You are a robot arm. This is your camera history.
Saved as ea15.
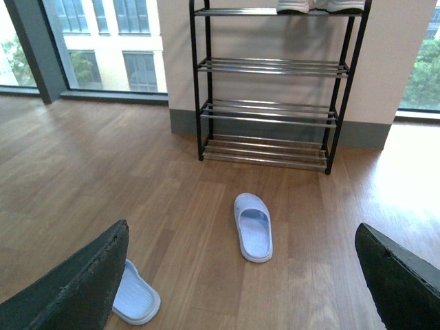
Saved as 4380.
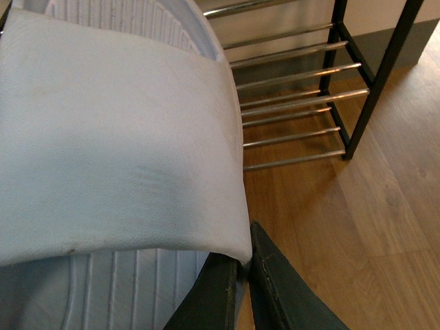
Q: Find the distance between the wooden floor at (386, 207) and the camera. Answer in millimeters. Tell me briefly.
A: About 522 mm.
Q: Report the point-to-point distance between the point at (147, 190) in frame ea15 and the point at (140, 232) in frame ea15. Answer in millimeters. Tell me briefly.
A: 197 mm
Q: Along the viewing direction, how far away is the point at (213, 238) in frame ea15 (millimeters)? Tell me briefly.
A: The point at (213, 238) in frame ea15 sits about 803 mm away.
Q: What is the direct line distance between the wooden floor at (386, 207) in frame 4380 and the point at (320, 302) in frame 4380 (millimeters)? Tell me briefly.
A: It's about 548 mm.
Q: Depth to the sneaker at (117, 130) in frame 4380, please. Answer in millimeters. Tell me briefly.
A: I'd say 68 mm.
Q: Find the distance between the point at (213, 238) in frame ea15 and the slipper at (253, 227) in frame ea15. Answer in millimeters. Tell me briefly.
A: They're about 123 mm apart.
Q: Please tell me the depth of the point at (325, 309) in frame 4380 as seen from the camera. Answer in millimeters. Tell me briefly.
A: The point at (325, 309) in frame 4380 sits about 61 mm away.
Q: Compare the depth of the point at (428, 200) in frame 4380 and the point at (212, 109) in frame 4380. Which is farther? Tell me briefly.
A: It would be the point at (428, 200) in frame 4380.
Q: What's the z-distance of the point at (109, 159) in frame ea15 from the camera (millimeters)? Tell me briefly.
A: I'd estimate 1164 mm.
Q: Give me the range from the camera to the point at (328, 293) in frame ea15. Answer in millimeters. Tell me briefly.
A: Its depth is about 658 mm.
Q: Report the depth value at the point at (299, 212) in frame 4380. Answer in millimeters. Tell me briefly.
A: I'd estimate 545 mm.
